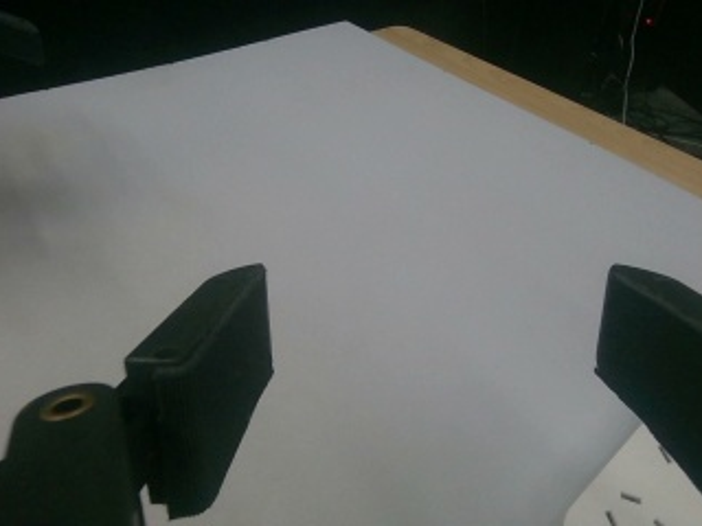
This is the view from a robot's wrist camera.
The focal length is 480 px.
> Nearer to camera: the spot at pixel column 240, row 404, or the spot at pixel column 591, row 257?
The spot at pixel column 240, row 404.
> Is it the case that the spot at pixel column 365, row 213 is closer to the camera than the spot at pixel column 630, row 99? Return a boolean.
True
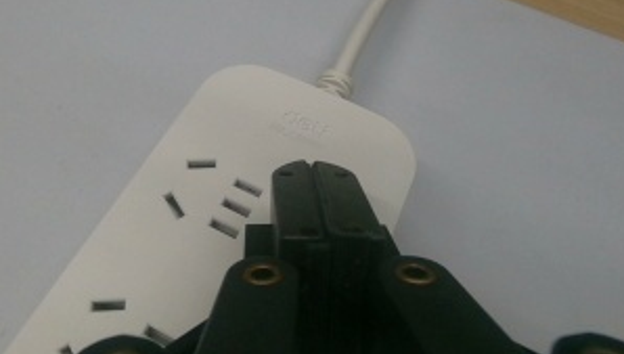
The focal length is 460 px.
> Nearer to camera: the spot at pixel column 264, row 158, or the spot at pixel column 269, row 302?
The spot at pixel column 269, row 302.
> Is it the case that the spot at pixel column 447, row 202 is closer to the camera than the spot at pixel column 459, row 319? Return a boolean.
False
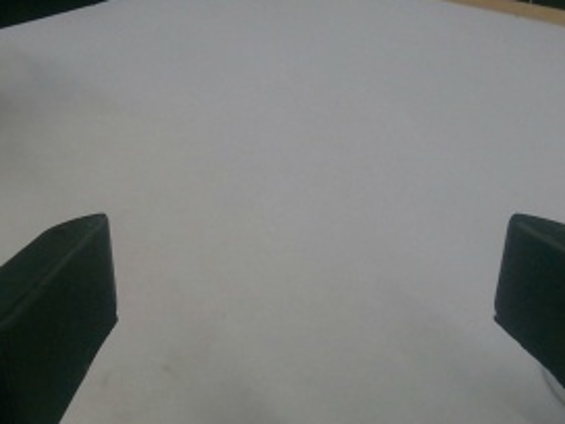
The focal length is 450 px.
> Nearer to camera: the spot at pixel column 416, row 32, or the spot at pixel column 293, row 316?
The spot at pixel column 293, row 316.
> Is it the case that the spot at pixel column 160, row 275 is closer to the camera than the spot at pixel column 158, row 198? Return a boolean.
True
